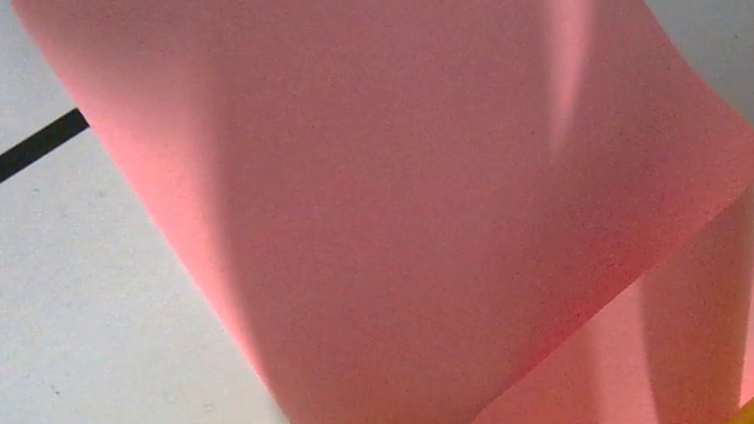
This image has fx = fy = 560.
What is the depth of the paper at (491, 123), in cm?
10.3
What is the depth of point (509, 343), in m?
0.098
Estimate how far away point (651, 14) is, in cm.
10.6
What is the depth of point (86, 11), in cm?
9.4
